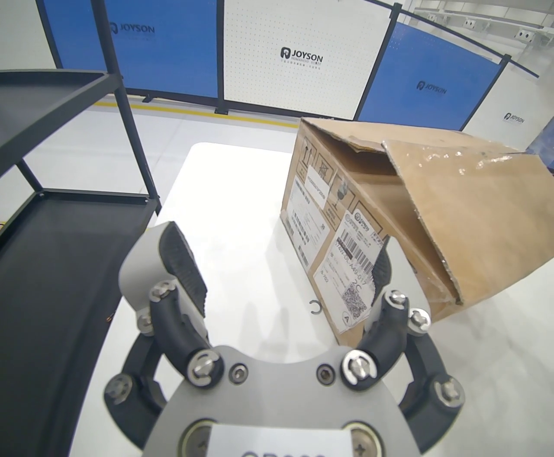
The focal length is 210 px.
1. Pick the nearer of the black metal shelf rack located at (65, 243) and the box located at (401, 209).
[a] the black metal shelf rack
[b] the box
b
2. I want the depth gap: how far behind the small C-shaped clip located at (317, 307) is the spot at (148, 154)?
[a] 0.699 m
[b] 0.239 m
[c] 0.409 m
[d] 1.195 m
d
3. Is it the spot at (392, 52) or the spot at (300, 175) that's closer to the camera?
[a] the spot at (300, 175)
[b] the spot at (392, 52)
a
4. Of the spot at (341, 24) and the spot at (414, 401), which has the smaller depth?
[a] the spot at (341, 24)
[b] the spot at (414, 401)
b
